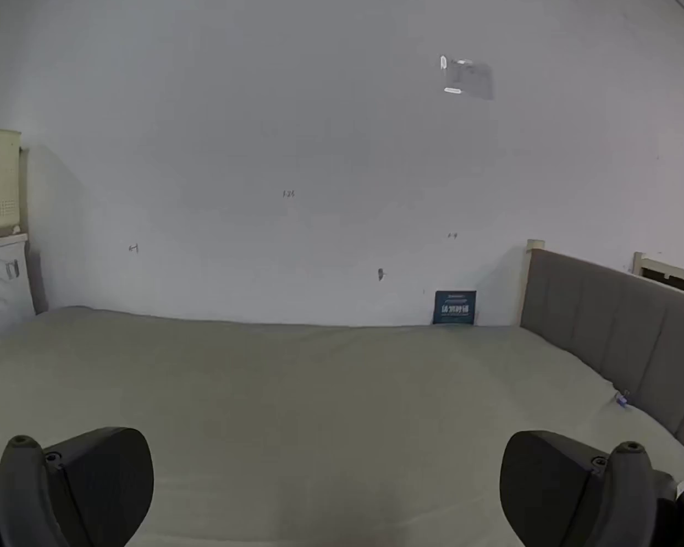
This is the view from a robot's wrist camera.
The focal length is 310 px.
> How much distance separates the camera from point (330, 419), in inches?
About 22.8 in from the camera.
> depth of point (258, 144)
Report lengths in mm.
It's 1019 mm away.
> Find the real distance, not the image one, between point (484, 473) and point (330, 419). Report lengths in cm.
About 31.1 cm.
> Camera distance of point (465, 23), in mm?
Around 947 mm.
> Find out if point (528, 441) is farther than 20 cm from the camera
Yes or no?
no
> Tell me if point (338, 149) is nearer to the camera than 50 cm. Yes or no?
no
